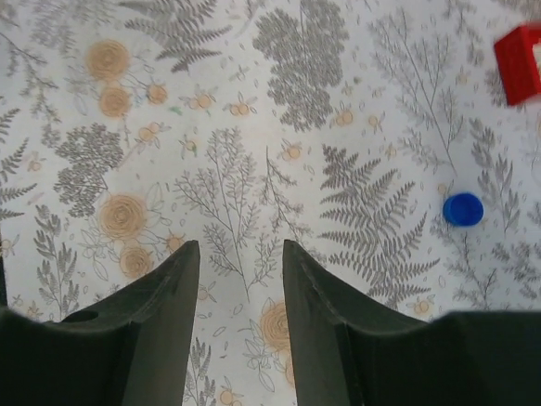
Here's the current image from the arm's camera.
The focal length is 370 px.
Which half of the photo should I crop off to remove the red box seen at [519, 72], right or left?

right

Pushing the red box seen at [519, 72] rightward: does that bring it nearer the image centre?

no

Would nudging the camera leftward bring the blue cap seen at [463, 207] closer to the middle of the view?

no

